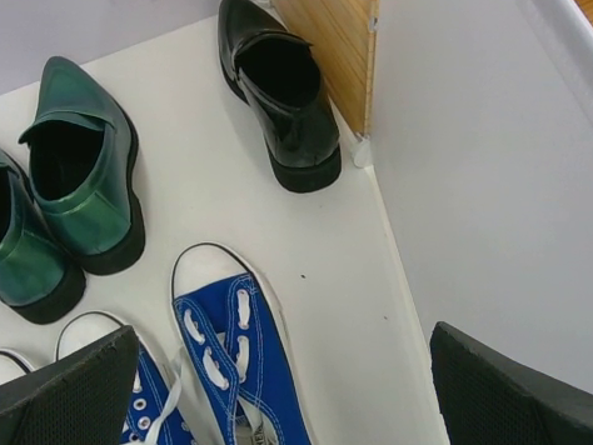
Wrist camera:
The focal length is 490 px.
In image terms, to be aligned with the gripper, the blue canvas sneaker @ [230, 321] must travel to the right.
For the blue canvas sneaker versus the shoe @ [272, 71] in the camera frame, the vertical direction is down.
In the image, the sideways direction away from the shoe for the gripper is right.
